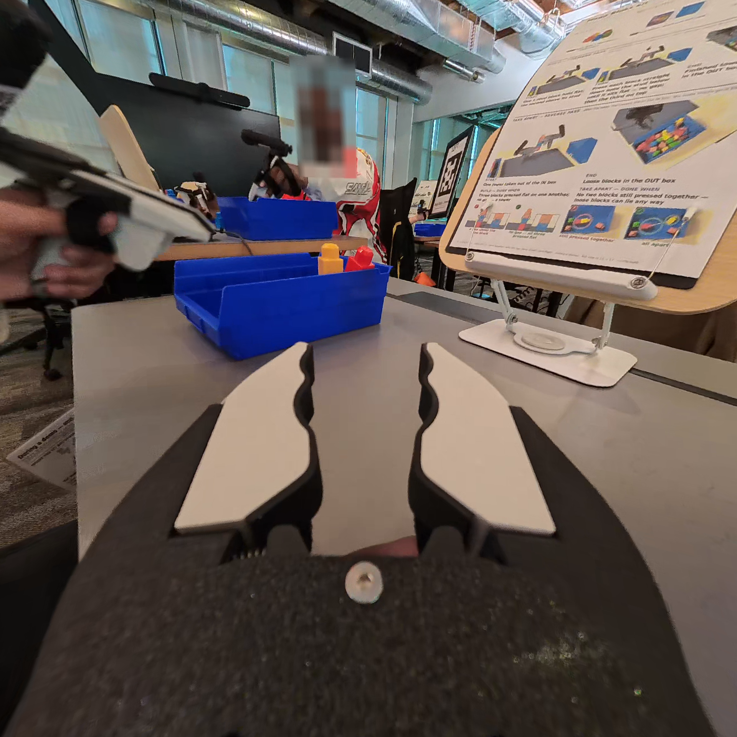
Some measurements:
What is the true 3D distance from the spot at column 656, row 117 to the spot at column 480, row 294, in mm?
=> About 3491mm
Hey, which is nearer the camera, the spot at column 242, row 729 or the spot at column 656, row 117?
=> The spot at column 242, row 729
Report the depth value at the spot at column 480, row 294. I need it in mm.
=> About 3634mm
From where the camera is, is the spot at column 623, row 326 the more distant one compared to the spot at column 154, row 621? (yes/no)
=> Yes
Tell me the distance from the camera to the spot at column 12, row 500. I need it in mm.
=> About 1037mm
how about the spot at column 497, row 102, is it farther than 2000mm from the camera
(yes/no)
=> Yes
